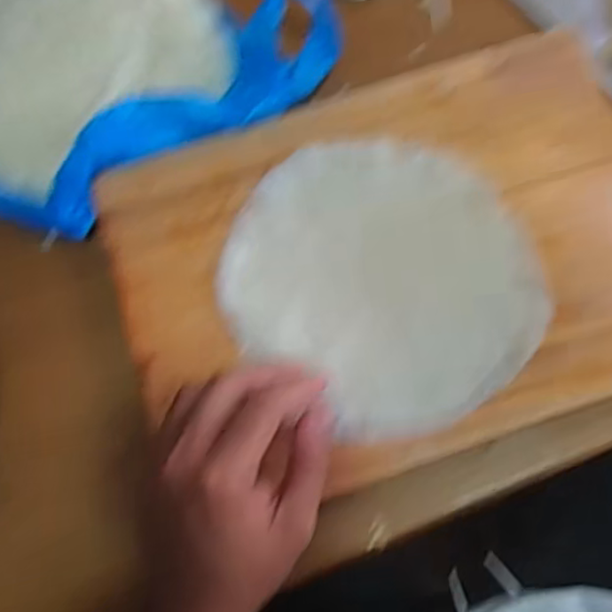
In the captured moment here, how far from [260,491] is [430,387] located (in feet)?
0.400

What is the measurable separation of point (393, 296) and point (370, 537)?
14.8 centimetres

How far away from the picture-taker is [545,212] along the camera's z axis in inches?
16.20

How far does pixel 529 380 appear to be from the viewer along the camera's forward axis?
0.388 meters

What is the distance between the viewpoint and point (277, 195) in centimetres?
43.5

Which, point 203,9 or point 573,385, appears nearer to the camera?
point 573,385

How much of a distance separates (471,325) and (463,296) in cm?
2.0

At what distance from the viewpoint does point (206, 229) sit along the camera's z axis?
0.441 meters

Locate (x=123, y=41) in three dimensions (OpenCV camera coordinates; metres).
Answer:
(-0.133, -0.200, 0.509)

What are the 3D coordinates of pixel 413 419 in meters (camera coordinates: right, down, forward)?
(0.067, 0.068, 0.392)

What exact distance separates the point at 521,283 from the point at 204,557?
24.2cm

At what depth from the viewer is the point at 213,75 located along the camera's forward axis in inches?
19.32

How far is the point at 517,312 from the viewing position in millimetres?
400

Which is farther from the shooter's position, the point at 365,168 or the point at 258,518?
the point at 365,168

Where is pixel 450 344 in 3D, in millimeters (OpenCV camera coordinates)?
(93, 24, 403)

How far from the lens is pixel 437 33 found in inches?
19.23

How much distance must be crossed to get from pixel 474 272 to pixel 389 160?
9.5 centimetres

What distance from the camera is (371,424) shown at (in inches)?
15.43

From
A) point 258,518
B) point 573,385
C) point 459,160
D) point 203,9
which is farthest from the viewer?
point 203,9

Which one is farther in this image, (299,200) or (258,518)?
(299,200)

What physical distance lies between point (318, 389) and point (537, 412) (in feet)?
0.445

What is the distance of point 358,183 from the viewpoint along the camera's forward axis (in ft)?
1.422

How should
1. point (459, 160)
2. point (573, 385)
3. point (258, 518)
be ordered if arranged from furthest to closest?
point (459, 160) → point (573, 385) → point (258, 518)
